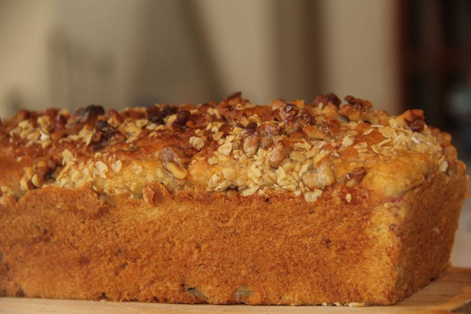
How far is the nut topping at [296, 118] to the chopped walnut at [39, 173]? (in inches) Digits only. 4.6
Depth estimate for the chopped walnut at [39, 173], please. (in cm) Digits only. 37.1
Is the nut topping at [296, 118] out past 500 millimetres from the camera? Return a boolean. False
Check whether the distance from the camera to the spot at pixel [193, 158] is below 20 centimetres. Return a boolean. False
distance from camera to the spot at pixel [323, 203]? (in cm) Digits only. 34.2
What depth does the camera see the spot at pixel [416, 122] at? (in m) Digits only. 0.360
